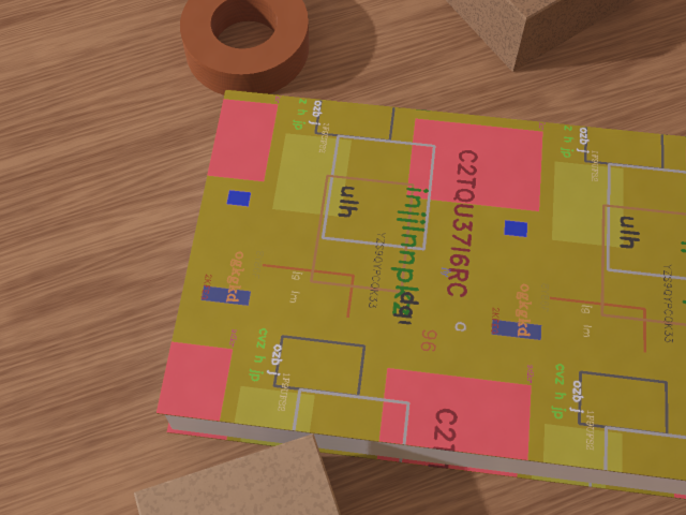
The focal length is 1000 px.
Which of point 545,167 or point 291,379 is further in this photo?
point 545,167

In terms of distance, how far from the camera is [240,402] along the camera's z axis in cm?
38.8

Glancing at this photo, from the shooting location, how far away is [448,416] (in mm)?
386

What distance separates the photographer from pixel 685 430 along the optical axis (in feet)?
1.259

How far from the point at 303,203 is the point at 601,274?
0.416 ft

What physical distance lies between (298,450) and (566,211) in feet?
0.500

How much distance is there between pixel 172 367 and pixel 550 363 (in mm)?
149

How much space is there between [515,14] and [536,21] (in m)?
0.011

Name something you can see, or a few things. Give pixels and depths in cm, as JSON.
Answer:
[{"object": "book", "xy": [466, 296], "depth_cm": 40.8}]

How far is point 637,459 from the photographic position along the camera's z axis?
379mm

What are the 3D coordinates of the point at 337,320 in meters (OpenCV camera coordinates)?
(-0.002, 0.025, 0.404)

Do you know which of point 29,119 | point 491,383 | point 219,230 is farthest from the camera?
point 29,119

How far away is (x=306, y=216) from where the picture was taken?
425 mm

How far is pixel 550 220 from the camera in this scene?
1.390 ft

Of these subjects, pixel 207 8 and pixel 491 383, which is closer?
pixel 491 383

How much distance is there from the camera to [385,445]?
39.2 centimetres

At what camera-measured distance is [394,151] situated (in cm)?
43.9

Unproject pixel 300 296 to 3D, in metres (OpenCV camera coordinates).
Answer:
(-0.017, 0.016, 0.408)
